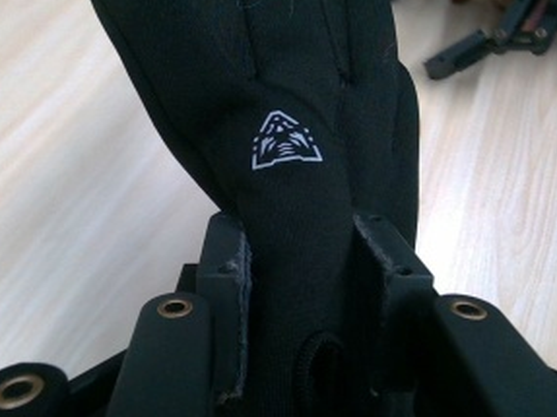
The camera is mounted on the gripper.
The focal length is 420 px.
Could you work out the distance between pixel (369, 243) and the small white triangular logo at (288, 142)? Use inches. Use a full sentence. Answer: Taking depth into account, pixel (369, 243) and the small white triangular logo at (288, 142) are 1.2 inches apart.
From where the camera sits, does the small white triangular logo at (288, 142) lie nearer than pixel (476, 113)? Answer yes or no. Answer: Yes
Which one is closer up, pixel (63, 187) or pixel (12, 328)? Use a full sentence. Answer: When pixel (63, 187) and pixel (12, 328) are compared by distance to the camera, the closer is pixel (12, 328).
